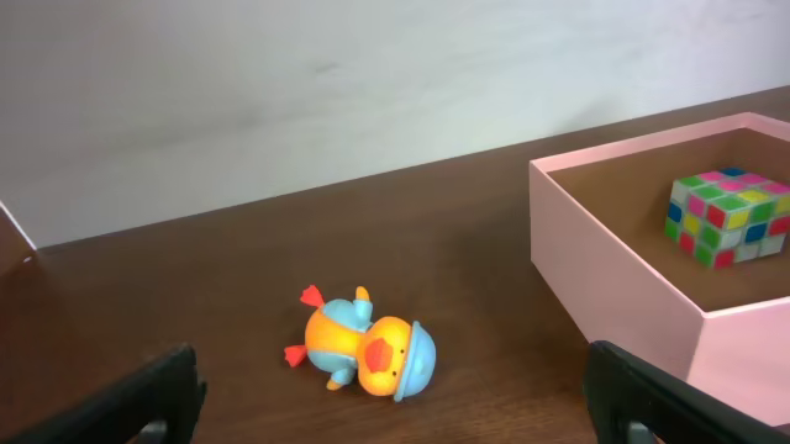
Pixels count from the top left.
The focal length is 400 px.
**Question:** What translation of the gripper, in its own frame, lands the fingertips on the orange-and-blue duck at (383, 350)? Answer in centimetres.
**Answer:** Left 0.9 cm, down 12.3 cm and forward 13.3 cm.

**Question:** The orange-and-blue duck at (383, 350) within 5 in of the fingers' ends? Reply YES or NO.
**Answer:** NO.

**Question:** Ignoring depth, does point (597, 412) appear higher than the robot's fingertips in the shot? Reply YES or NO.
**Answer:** NO.

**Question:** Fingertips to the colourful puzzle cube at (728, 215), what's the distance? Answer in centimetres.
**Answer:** Approximately 32.2 cm.

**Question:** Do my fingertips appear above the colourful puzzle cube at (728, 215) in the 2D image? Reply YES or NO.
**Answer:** NO.

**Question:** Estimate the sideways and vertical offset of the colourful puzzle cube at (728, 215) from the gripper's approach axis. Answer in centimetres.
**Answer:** Right 24.8 cm and down 5.3 cm.

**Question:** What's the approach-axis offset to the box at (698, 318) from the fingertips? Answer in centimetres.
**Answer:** Approximately 7.0 cm.

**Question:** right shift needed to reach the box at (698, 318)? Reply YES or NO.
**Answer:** YES.

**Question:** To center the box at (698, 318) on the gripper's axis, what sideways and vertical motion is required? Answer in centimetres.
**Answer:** Right 13.6 cm and down 4.5 cm.

